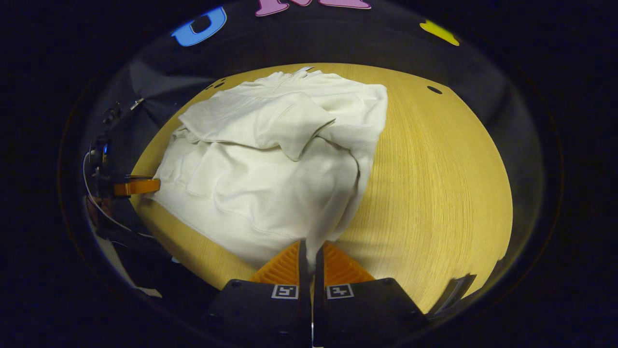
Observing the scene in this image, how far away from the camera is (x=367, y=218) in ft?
0.506

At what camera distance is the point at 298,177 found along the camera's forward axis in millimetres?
176

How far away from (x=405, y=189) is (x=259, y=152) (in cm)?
19.7

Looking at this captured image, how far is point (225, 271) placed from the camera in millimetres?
133

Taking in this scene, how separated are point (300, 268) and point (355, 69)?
0.592 meters

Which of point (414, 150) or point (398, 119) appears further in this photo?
point (398, 119)

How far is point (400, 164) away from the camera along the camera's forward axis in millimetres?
184

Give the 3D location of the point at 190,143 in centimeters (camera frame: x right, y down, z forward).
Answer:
(-24.7, -8.2, 24.5)

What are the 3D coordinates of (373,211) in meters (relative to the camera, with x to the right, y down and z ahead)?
(0.071, 0.042, 0.157)

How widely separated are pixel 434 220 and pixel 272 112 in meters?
0.268

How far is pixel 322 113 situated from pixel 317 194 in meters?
0.124

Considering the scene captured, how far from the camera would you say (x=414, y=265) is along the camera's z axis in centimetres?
11.5

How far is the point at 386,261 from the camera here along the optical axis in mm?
125

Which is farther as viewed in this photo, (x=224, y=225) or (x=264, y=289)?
(x=224, y=225)

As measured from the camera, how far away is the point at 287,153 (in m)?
0.194

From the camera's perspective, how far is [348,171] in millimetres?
171

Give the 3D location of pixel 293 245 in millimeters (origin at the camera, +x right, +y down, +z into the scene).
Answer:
(-14, 67, 124)

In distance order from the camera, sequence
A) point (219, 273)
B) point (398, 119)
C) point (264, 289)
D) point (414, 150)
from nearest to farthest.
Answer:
point (264, 289)
point (219, 273)
point (414, 150)
point (398, 119)

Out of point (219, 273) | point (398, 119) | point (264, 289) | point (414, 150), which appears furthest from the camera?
point (398, 119)

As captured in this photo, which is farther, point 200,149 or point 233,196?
point 200,149

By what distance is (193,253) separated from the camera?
14.6cm

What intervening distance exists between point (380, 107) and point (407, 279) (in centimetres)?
29.4

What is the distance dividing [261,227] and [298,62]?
676mm
